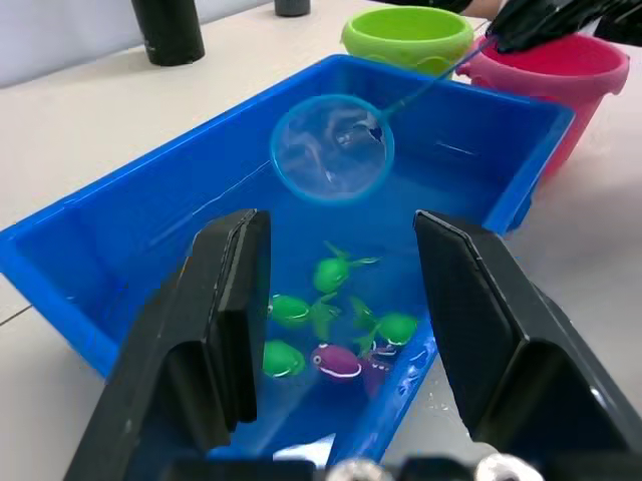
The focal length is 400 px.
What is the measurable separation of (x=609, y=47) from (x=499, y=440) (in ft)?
1.24

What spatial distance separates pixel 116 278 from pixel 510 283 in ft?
0.76

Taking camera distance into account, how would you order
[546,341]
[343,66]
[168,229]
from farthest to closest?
[343,66], [168,229], [546,341]

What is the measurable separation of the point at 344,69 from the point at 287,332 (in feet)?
0.81

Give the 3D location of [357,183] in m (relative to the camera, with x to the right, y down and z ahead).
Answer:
(0.022, -0.031, 0.230)

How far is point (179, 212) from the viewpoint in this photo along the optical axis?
26.9cm

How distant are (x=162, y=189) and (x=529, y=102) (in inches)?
10.12

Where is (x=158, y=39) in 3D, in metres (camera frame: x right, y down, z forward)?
(-0.219, -0.269, 0.530)

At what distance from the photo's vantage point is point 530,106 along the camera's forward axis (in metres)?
0.27

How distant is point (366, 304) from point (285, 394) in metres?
0.07

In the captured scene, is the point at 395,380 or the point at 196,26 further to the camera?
the point at 196,26

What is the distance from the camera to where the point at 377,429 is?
12.4 cm

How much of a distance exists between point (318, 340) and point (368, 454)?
0.308ft

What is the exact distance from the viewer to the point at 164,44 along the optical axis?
1.751 feet

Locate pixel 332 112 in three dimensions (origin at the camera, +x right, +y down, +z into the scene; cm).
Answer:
(0.7, -7.0, 22.1)

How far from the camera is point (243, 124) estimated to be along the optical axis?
0.28 meters

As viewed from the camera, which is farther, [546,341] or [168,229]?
[168,229]

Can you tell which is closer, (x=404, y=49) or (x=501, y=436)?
(x=501, y=436)

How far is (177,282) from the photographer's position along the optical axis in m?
0.06

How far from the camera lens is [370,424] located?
12.6 cm

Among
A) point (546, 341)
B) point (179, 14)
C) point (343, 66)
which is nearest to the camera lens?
point (546, 341)

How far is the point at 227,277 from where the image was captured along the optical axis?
0.06 meters

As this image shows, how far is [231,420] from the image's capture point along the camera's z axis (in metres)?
0.07
